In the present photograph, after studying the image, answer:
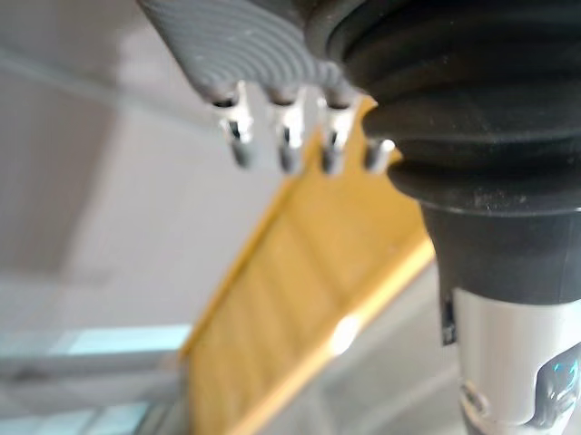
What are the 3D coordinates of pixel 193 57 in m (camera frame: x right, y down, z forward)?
(-0.035, -0.055, 0.089)

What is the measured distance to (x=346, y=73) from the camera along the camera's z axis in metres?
0.076

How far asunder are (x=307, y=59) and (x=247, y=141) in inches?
2.98

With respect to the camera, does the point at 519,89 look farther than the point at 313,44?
No

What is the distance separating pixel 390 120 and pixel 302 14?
0.041 m

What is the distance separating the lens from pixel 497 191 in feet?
0.183

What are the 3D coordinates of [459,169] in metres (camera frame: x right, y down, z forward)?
(0.038, -0.013, 0.064)

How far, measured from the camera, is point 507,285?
0.225 ft

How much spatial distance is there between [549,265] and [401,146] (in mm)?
45

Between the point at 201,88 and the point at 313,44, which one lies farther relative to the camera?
the point at 201,88

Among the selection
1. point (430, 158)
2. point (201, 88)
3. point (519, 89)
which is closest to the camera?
point (519, 89)

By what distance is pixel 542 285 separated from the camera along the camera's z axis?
0.065m

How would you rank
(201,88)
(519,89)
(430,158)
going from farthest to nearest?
1. (201,88)
2. (430,158)
3. (519,89)

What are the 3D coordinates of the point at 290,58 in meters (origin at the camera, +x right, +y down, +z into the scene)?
(-0.003, -0.055, 0.089)

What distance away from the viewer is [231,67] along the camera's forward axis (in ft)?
0.305

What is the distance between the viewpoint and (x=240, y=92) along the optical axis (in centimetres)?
11.5

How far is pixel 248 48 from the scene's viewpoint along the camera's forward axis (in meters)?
0.084

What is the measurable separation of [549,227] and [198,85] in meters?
0.119

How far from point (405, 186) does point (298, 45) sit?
5.4cm

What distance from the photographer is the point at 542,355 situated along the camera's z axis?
0.234 feet

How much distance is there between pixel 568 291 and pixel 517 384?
33mm

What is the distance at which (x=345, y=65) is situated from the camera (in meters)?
0.072

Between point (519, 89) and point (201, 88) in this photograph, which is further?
point (201, 88)
